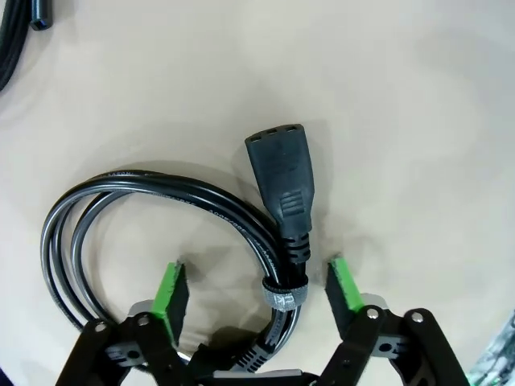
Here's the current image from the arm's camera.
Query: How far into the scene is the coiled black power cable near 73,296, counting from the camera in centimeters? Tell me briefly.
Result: 16.0 centimeters.
